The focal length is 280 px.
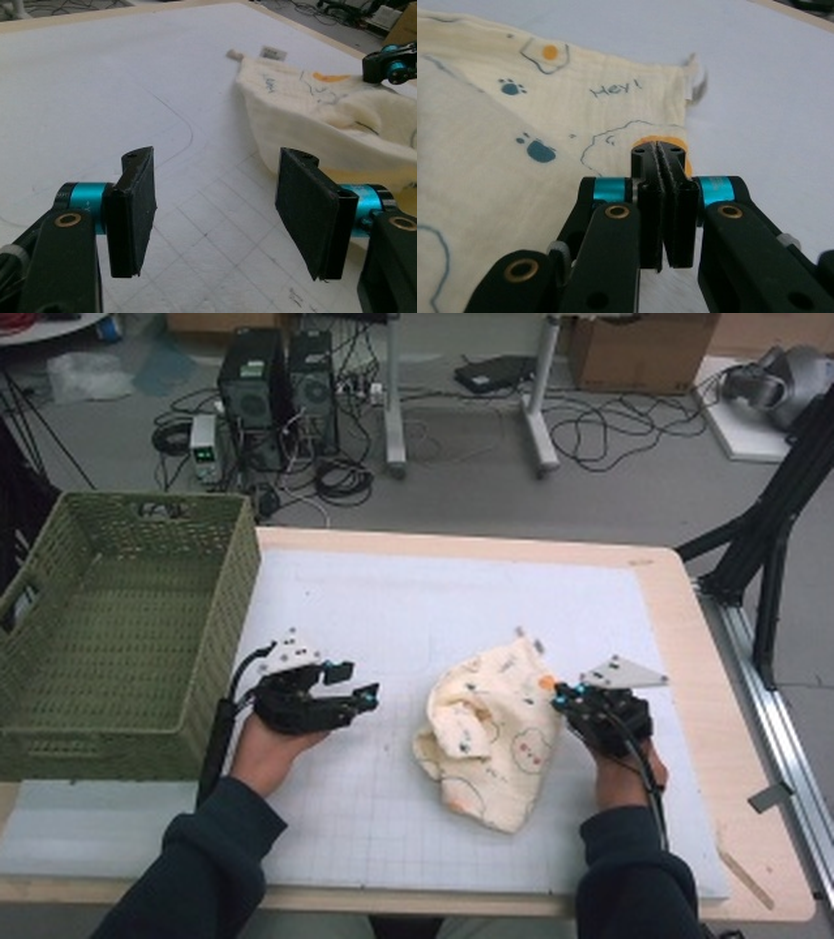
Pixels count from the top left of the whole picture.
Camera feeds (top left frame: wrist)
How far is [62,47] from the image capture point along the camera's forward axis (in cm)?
27.6

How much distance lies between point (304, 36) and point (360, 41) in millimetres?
2649

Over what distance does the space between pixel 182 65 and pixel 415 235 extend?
272 mm

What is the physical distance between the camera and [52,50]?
10.54 inches

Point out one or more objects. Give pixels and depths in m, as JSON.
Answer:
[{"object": "cloth", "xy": [369, 123], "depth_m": 0.237}]

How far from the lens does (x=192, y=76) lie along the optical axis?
0.289 metres

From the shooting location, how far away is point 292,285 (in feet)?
0.509

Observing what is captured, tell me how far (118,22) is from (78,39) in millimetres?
70

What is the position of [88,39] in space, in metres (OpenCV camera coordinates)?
(-0.130, -0.127, 0.298)

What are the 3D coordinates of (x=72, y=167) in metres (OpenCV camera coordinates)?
(-0.087, 0.007, 0.175)

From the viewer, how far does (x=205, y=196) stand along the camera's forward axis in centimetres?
18.5

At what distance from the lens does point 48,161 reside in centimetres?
17.5

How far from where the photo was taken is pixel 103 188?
7.8 centimetres

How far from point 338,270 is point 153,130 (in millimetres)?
171

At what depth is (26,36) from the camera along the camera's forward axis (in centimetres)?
27.5

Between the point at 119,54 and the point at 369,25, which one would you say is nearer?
the point at 119,54

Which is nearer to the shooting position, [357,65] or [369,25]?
[357,65]

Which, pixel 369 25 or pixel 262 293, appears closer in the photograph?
pixel 262 293
